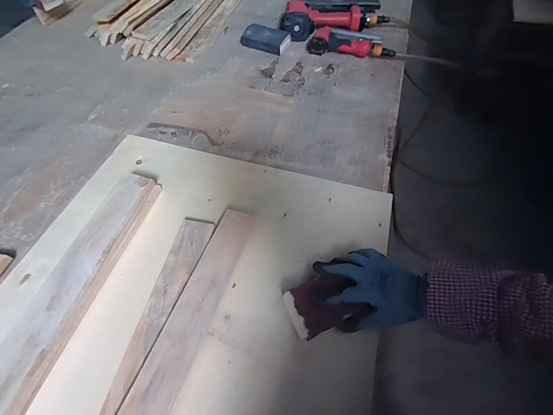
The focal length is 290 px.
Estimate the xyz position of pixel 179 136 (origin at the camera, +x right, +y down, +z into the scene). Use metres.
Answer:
(-0.234, -0.173, 0.699)

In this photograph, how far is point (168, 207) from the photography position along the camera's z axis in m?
0.57

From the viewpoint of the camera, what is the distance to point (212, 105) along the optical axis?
2.491ft

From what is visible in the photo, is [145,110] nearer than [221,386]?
No

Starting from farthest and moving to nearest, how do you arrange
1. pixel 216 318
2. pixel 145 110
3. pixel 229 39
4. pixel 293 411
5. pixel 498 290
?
pixel 229 39 > pixel 145 110 > pixel 216 318 > pixel 293 411 > pixel 498 290

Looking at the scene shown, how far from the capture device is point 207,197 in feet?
1.92

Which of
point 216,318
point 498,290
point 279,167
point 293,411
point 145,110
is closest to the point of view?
point 498,290

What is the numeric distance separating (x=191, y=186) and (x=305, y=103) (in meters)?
0.37

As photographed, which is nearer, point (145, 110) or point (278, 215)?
point (278, 215)

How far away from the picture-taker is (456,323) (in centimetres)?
35.2

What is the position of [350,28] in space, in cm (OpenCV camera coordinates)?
(23.3, -56.0, 90.6)

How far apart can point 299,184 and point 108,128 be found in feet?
1.64

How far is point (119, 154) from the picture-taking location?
64.9cm

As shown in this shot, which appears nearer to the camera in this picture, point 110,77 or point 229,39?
point 110,77

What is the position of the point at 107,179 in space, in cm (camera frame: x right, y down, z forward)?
(-35.3, -5.8, 60.3)

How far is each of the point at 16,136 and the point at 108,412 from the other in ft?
2.27

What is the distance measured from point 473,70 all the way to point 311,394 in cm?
153.3

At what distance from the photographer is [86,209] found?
563mm

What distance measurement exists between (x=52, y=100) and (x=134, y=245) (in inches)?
21.89

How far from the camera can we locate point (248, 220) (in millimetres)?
528

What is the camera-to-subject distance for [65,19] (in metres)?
1.01

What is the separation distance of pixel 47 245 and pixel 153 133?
1.072ft

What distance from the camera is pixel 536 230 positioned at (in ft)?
4.28
